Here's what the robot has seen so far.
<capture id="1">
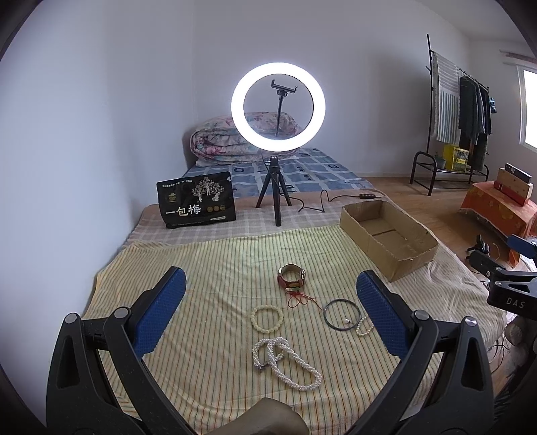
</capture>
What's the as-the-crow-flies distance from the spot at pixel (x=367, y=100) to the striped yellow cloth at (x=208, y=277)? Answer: I'd say 2017 millimeters.
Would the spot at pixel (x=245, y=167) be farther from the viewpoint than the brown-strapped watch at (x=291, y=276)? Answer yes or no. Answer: Yes.
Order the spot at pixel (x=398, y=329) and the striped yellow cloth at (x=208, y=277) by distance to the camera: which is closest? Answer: The spot at pixel (x=398, y=329) is the nearer one.
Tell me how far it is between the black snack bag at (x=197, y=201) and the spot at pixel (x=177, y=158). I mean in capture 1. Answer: Approximately 661 millimeters.
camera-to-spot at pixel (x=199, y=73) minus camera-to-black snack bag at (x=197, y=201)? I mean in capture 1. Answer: by 804 millimeters
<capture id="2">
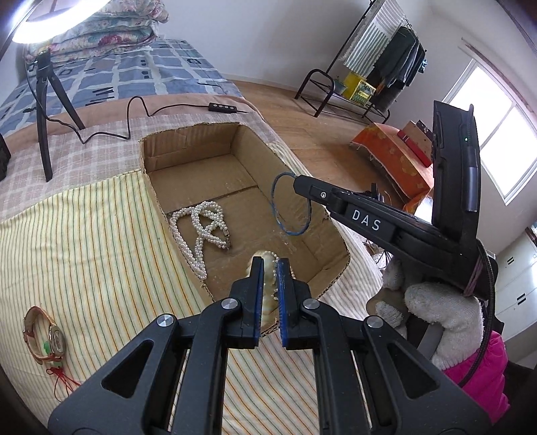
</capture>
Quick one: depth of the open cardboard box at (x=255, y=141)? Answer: About 302 millimeters from the camera.
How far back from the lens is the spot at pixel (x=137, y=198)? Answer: Roughly 226 millimeters.
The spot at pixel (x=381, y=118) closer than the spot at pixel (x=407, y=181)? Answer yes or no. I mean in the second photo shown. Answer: No.
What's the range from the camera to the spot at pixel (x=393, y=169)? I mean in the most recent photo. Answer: The depth is 1303 millimeters.
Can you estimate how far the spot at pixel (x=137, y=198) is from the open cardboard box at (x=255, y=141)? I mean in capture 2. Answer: About 189 millimeters.
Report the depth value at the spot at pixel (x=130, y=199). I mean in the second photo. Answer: About 221 millimeters.
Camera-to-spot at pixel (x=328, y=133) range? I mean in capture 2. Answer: The spot at pixel (x=328, y=133) sits about 1486 millimeters away.
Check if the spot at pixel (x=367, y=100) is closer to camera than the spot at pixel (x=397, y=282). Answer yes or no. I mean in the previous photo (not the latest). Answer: No.
